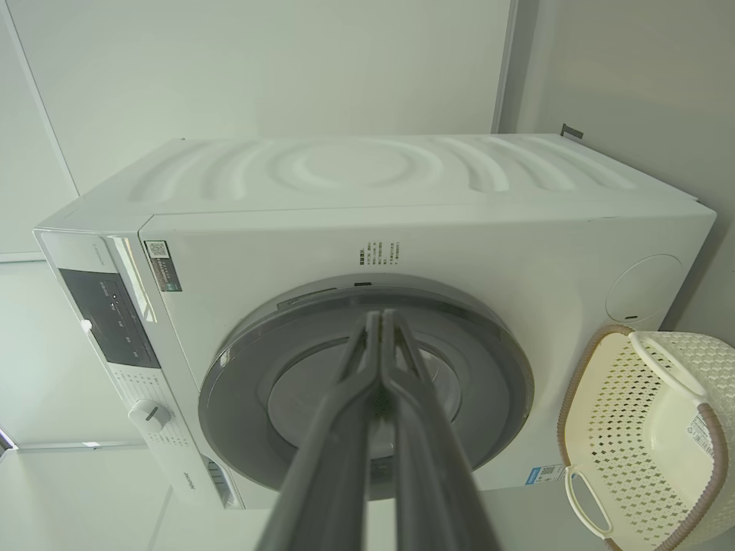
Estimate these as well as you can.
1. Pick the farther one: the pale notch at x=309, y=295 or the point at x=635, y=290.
the point at x=635, y=290
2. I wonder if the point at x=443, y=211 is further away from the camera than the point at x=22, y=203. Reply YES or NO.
NO
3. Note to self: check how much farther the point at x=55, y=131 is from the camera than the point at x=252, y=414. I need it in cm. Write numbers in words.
thirty-nine centimetres
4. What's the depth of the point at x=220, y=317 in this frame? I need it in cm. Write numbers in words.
forty-five centimetres
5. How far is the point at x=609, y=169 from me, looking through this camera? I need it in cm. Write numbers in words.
fifty-one centimetres
